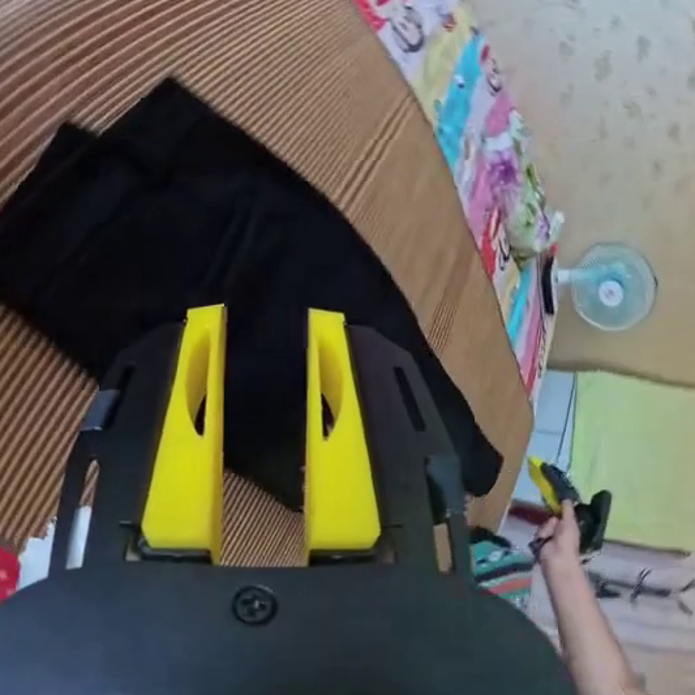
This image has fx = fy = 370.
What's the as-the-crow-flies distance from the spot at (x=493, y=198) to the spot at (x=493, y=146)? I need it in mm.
138 millimeters
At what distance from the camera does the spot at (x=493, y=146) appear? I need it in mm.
836 millimeters
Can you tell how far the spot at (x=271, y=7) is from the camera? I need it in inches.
11.9 inches
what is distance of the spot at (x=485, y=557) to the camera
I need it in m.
0.860 meters
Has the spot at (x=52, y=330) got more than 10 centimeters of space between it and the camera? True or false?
True
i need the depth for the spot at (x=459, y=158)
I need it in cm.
69.3 centimeters
